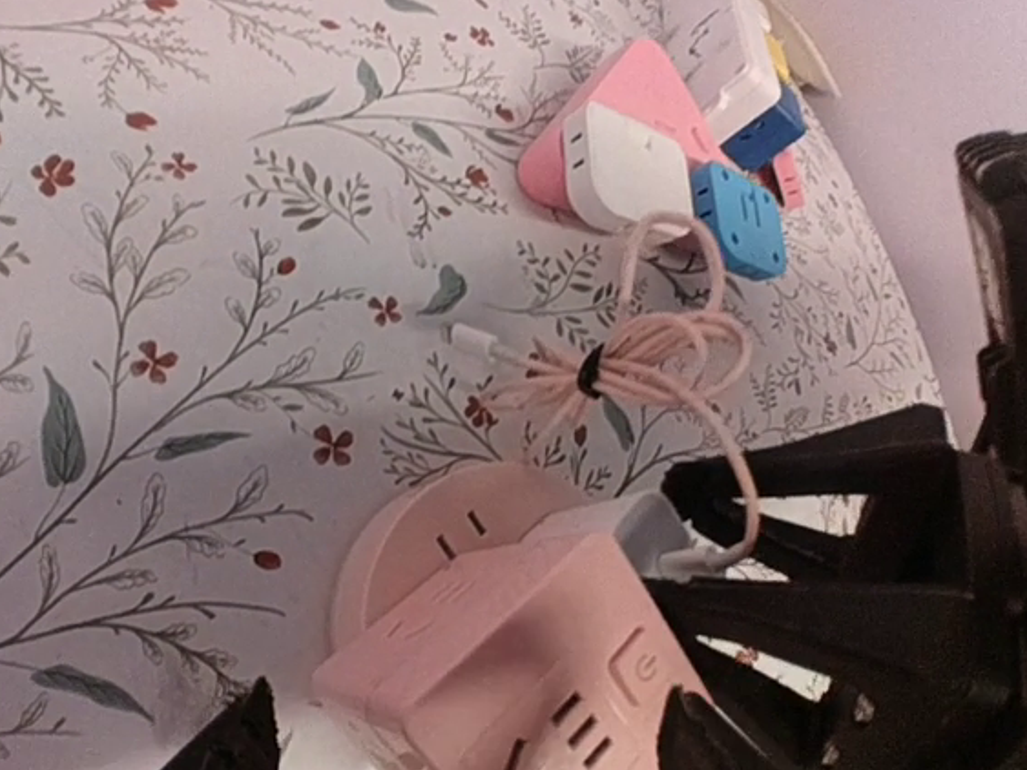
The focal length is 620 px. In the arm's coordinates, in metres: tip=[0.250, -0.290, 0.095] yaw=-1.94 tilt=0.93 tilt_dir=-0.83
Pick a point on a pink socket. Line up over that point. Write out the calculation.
Pink socket: pixel (509, 694)
Spot straight below the gripper: (458, 724)
Error right in the picture ~ 0.010 m
Error up in the picture ~ 0.005 m
Picture right, in the arm's axes = (cos(yaw), sin(yaw)) = (cos(-1.94), sin(-1.94)) = (-0.361, -0.933)
Picture up, in the arm's axes = (-sin(yaw), cos(yaw)) = (0.933, -0.361)
Move = error right * picture right + error up * picture up = 0.010 * (-0.361, -0.933) + 0.005 * (0.933, -0.361) = (0.001, -0.011) m
New position = tip + move = (0.250, -0.290) + (0.001, -0.011) = (0.251, -0.301) m
Distance to move = sqrt(0.001**2 + (-0.011)**2) = 0.011 m
Lined up before moving (within 0.02 m)? 0.011 < 0.02, so yes
